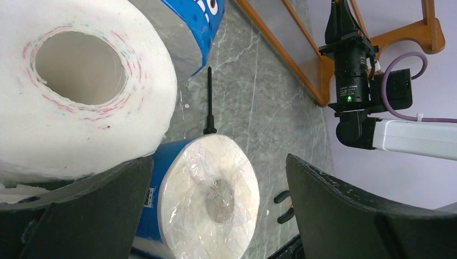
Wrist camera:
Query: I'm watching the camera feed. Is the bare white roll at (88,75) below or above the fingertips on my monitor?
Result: above
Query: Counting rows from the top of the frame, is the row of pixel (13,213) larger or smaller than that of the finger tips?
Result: larger
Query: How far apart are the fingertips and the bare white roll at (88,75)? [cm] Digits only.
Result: 8.6
